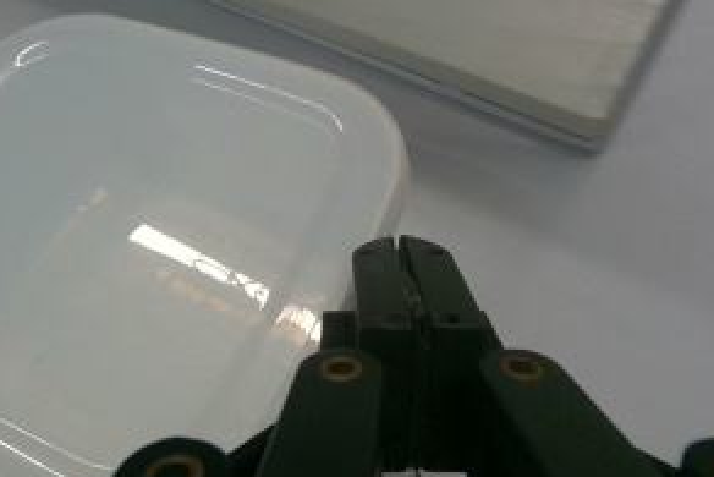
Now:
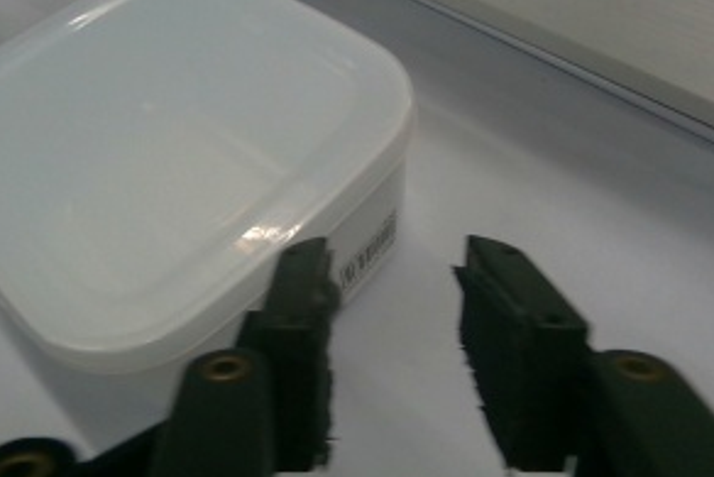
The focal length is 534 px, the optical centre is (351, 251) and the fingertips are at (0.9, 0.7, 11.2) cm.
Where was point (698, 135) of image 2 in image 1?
[421, 88]
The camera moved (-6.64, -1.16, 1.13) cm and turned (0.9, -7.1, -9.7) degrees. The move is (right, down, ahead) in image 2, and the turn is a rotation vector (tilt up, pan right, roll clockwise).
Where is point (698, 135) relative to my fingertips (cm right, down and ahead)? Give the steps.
In image 1: (421, 88)
Lens distortion: small
With the camera's turn undone = (421, 88) rotated by (-0.9, 7.1, 9.7) degrees = (516, 113)
Shift in x = 516 - 698 = -182 px
Pixels from centre = 516 - 351 = 165 px
Depth = (focal length * move right - pixels from centre * move ahead) / shift = (534 * (-6.64) - 165 * 1.13) / (-182) = (-3545.76 - 186.45) / (-182) = -3732.21 / (-182) = 20.5 cm
Right of the camera ≈ 13.5 cm
Down from the camera ≈ -4.5 cm
From the fingertips = (right, down, depth) - fingertips = (13.5, -4.5, 20.5) - (0.9, 0.7, 11.2) = (12.6, -5.2, 9.3) cm
Between the fingers? no
